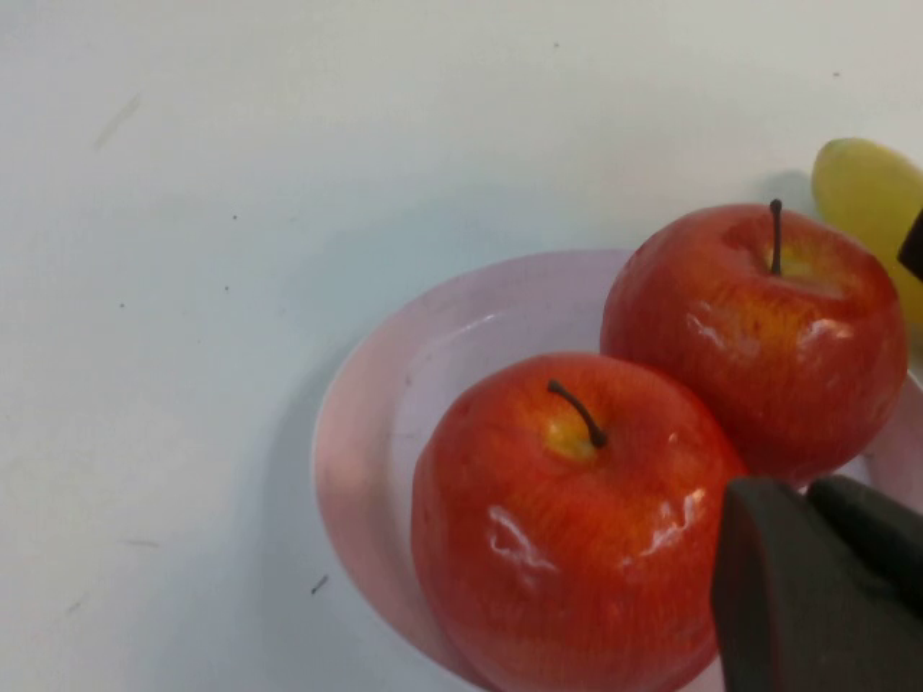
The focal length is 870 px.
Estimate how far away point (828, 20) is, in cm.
50.8
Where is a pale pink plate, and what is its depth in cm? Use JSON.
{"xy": [511, 310], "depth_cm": 32.1}
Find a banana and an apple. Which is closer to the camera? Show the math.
Banana: at (867, 186), depth ~ 32.7 cm
Apple: at (754, 303), depth ~ 21.1 cm
Depths: 21.1 < 32.7
Closer: apple
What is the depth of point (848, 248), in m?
0.230
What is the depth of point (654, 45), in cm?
49.9
